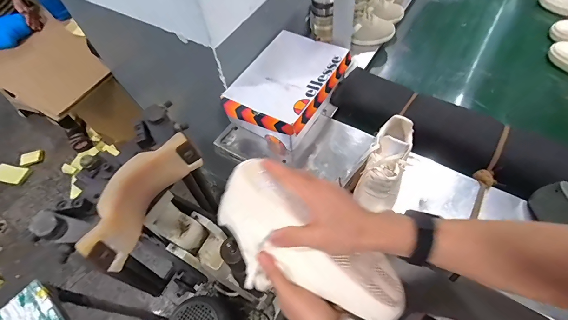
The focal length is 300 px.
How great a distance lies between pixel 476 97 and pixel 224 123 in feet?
2.607

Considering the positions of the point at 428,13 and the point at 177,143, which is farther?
the point at 428,13

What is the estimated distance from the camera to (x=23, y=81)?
3.665ft

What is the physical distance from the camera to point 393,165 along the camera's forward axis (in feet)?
2.144

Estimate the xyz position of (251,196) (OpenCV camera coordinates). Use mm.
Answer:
(-40, 46, 379)

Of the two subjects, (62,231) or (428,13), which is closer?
(62,231)

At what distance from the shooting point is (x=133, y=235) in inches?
16.16

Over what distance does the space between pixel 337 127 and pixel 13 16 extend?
144.2 cm

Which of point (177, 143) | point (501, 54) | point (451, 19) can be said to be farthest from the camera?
point (451, 19)

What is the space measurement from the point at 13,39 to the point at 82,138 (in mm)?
664

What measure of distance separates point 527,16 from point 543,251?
44.87 inches

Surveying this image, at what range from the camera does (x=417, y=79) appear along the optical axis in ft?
3.273

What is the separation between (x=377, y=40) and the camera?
3.264ft

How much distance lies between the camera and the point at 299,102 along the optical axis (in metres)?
0.750

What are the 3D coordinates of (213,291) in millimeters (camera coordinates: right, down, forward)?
(-242, 450, 1041)

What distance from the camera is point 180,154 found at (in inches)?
17.39

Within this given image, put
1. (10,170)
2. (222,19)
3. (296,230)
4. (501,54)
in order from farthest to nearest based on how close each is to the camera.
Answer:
1. (10,170)
2. (501,54)
3. (222,19)
4. (296,230)

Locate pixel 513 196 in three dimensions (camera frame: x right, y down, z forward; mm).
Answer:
(535, 86, 710)

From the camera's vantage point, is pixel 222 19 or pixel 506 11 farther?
pixel 506 11

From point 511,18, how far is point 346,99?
0.675m

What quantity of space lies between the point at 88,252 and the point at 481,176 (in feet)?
2.639

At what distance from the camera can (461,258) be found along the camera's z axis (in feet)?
1.050

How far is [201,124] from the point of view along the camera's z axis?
106.3cm
